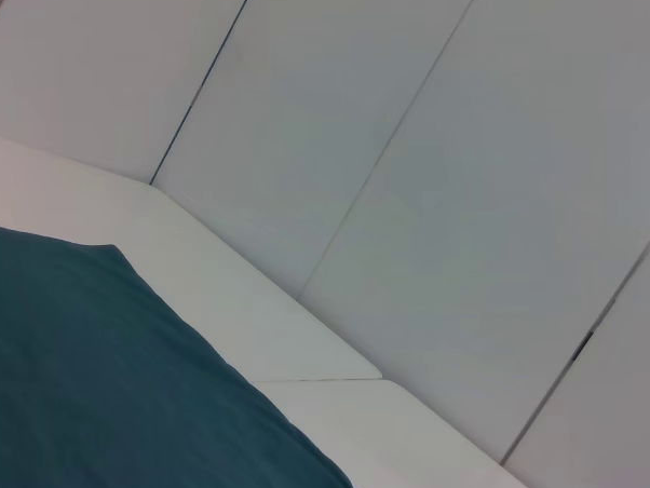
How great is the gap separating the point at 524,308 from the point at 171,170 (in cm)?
67.5

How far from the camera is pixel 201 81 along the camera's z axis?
118.5 centimetres

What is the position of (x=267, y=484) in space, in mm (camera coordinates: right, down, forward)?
(-43, 180, 494)

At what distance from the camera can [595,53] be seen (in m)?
0.862

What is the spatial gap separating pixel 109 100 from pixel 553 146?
68.2 cm

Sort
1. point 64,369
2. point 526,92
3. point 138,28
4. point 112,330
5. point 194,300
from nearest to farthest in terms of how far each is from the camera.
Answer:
point 64,369, point 112,330, point 194,300, point 526,92, point 138,28

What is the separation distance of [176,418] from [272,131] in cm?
67.9

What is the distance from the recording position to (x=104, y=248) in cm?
74.7

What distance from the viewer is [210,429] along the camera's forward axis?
0.523m

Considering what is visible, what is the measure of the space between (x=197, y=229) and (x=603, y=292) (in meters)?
0.625

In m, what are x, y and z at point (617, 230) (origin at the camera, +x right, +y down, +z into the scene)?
(0.359, -0.017, 0.822)

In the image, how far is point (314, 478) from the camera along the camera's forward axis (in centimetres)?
53.7

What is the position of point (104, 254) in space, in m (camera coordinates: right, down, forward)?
(-0.247, 0.012, 0.736)

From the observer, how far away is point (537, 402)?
0.840 meters

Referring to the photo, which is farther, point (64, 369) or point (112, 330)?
point (112, 330)

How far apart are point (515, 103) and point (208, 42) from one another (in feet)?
1.800

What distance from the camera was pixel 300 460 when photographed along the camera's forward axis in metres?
0.551

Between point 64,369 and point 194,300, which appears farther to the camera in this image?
point 194,300

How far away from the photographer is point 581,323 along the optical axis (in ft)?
2.715

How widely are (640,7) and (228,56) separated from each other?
65.8 centimetres

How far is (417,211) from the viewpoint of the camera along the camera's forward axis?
95.8 cm

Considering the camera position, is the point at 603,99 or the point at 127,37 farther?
the point at 127,37

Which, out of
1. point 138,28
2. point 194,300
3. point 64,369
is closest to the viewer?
point 64,369
